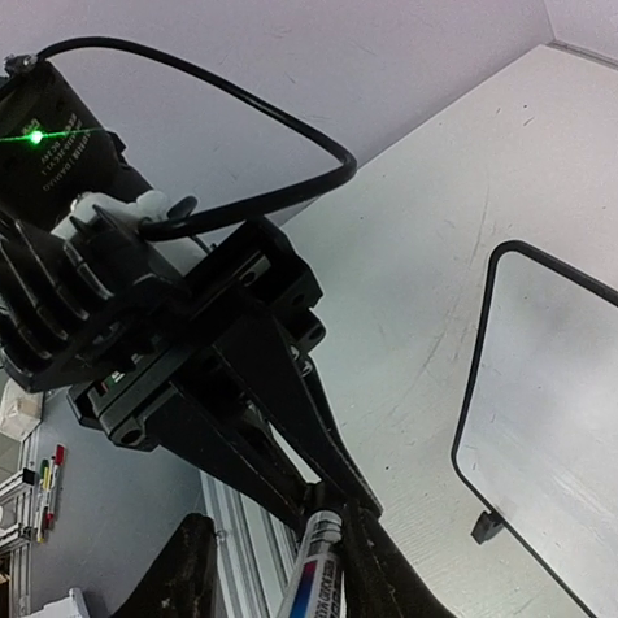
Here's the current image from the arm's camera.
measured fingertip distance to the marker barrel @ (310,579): 2.6cm
